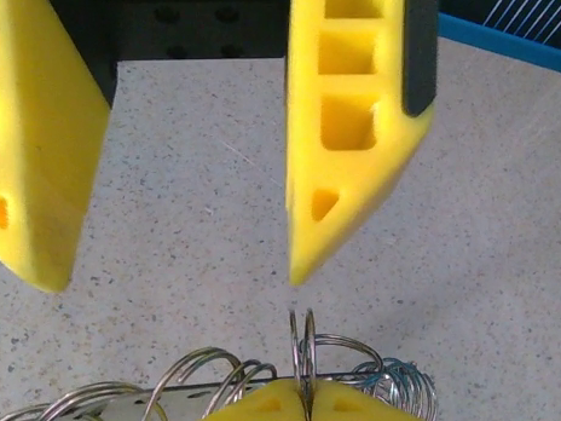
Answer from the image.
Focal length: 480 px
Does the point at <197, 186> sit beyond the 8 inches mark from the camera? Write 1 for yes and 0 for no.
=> 1
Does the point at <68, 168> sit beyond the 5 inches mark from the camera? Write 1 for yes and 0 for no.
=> 0
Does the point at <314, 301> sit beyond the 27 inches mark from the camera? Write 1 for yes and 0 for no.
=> 0
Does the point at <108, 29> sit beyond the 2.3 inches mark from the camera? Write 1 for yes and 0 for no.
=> 1
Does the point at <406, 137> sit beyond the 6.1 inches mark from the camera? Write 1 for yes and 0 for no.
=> 0
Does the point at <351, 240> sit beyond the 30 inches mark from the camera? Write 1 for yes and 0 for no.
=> 0
